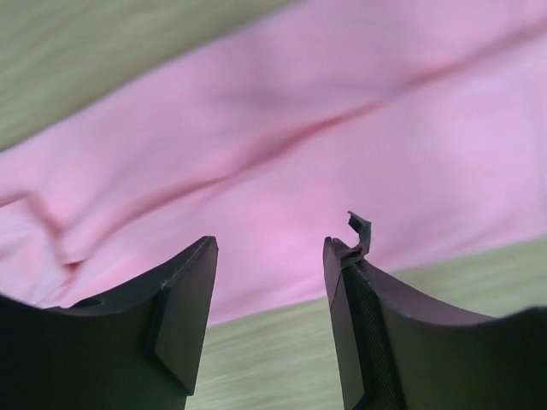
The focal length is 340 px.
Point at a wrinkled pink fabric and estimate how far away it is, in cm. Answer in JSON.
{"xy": [396, 111], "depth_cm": 21.8}
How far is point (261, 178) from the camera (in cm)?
24.4
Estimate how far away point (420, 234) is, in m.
0.25
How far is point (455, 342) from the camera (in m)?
0.05
